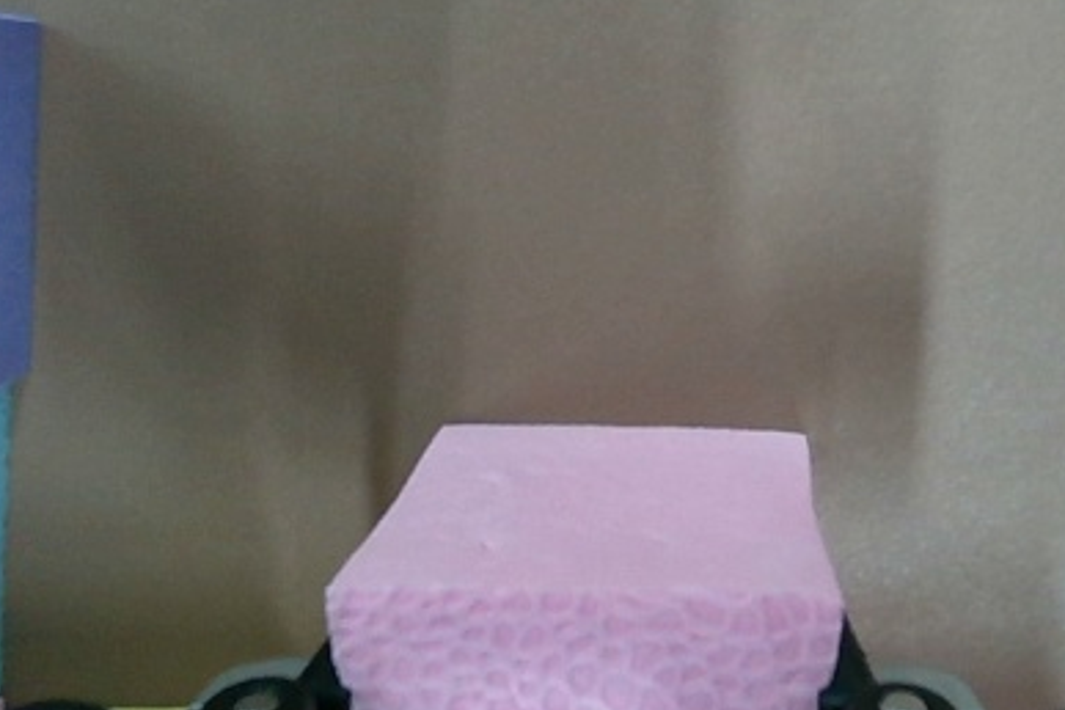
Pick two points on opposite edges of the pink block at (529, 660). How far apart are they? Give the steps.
Real span ≈ 5.9 cm
Edges: (337, 660), (832, 660)
Apparent span = 832 − 337 = 495 px
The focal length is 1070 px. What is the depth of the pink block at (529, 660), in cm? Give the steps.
Depth = focal length × real span ÷ apparent span = 1070 × 5.9 ÷ 495 = 12.8 cm
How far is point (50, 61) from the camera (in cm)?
17.2
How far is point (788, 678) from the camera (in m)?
0.129
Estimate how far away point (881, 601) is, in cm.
17.7
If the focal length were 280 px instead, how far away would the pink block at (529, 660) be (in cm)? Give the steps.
Depth = focal length × real span ÷ apparent span = 280 × 5.9 ÷ 495 = 3.3 cm
